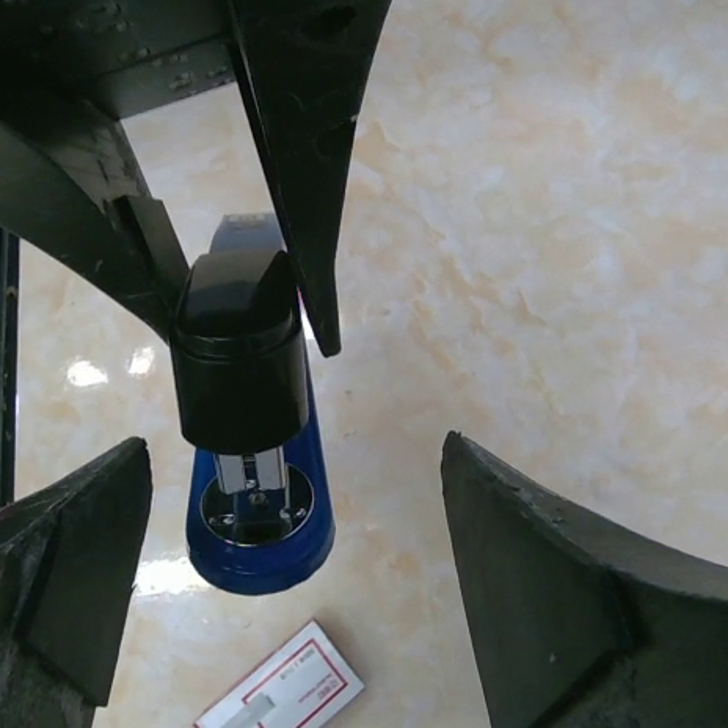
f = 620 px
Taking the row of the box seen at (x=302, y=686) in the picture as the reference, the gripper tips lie above it.
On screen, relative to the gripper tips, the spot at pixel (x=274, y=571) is lower.
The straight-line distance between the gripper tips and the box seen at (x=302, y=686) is 18 cm.
